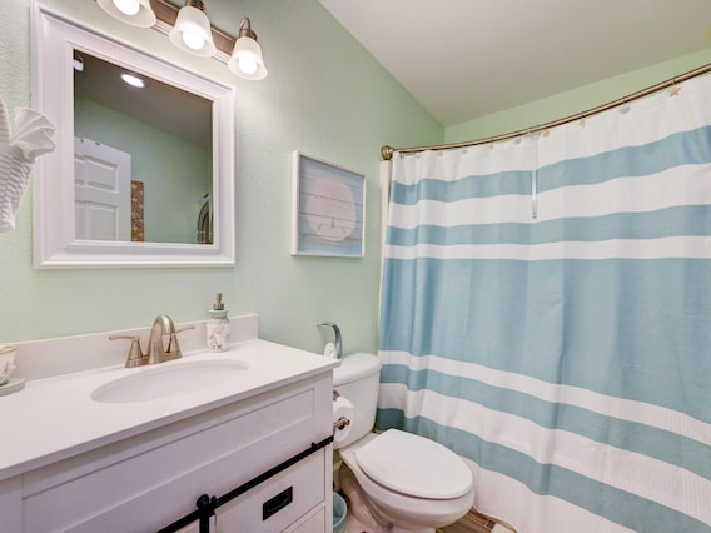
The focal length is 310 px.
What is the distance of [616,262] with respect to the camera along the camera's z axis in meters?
1.13

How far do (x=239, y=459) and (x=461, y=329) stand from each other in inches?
45.9

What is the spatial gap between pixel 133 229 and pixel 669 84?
184cm

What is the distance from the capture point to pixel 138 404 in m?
0.66

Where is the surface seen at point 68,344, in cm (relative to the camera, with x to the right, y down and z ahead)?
(-75, 20, 86)

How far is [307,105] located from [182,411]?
130 centimetres

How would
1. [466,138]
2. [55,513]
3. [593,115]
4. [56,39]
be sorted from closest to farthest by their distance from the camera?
[55,513] < [56,39] < [593,115] < [466,138]

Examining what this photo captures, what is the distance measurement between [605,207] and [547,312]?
0.47 meters

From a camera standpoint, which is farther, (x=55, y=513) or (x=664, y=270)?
(x=664, y=270)

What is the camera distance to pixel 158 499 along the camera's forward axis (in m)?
0.61

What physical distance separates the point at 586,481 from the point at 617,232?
3.19ft

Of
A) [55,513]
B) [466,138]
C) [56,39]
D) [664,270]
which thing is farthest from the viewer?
[466,138]

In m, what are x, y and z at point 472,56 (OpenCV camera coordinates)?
(0.63, -1.11, 1.62)

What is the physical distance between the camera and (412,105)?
6.58 feet

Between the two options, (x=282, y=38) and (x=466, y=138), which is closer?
(x=282, y=38)

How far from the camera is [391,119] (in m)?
1.86

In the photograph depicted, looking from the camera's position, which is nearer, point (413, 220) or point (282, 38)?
point (282, 38)

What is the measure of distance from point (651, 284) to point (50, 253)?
186cm

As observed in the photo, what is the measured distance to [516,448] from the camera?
135cm

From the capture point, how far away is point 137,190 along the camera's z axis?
989 millimetres

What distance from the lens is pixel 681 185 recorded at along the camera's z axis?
39.4 inches

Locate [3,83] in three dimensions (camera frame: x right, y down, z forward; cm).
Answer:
(-84, -44, 79)

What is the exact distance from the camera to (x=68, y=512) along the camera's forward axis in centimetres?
53
